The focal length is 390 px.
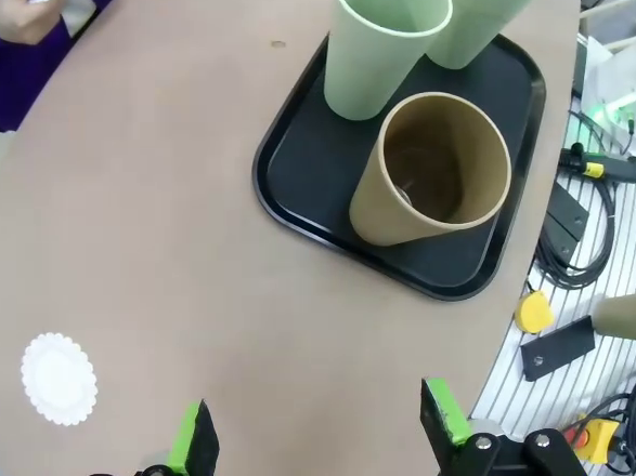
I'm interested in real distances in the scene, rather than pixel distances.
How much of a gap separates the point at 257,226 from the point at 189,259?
0.07m

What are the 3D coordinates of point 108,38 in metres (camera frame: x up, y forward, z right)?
(0.226, 0.359, -0.235)

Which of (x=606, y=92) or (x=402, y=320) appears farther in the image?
(x=606, y=92)

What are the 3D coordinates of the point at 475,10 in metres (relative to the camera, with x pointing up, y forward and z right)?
(0.204, 0.290, 0.139)

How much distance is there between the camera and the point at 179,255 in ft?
1.10

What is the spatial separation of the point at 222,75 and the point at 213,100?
3.0 cm

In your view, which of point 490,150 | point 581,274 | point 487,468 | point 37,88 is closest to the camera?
point 487,468

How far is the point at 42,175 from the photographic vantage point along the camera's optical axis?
12.94 inches

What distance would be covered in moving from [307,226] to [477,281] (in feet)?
0.57

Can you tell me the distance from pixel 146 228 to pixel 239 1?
0.893 ft

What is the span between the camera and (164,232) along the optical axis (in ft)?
1.11

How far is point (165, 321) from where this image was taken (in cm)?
32.6

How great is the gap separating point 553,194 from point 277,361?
497mm

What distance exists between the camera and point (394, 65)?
26.6 cm

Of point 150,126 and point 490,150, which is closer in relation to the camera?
point 490,150

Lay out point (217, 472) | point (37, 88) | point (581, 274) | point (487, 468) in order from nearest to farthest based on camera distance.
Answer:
point (487, 468), point (217, 472), point (37, 88), point (581, 274)

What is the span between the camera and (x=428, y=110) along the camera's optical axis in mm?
243

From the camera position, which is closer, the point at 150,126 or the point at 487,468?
the point at 487,468

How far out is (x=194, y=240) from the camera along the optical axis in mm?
340

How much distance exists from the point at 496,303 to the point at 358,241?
0.517 ft

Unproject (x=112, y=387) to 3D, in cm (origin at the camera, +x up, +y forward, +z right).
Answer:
(-13.6, 30.9, -19.0)

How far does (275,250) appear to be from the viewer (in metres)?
0.35

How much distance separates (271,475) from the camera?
1.035 feet
